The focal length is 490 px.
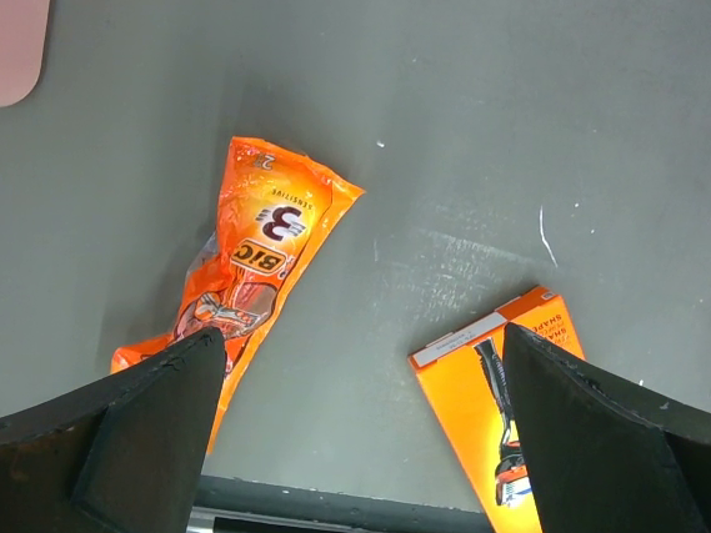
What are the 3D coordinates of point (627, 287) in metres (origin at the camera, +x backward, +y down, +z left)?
(-0.322, 0.014, -0.182)

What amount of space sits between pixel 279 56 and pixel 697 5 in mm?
249

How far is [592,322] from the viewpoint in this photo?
32.4cm

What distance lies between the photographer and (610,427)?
0.08m

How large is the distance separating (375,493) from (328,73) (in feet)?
0.88

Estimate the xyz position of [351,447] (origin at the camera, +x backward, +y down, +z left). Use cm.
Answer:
(-31.8, 11.9, 0.2)

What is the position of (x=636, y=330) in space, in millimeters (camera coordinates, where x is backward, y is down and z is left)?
(-330, 44, -193)

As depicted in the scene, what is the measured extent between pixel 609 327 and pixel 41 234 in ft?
1.16

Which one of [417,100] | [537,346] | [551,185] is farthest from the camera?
[551,185]

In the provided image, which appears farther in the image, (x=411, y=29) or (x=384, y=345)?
(x=384, y=345)

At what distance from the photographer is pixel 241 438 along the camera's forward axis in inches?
12.01

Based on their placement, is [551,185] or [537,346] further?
[551,185]

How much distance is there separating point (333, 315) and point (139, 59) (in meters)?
0.17

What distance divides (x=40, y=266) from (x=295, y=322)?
14.3 centimetres

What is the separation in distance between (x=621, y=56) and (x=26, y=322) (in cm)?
37.7

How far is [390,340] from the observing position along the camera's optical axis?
0.30m

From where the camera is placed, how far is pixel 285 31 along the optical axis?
0.850ft

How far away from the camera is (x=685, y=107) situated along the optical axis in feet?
0.99

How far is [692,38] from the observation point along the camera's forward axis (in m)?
0.29

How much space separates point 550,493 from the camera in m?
0.11

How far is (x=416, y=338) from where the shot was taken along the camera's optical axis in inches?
12.11

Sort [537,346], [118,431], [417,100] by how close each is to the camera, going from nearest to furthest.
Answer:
[118,431]
[537,346]
[417,100]
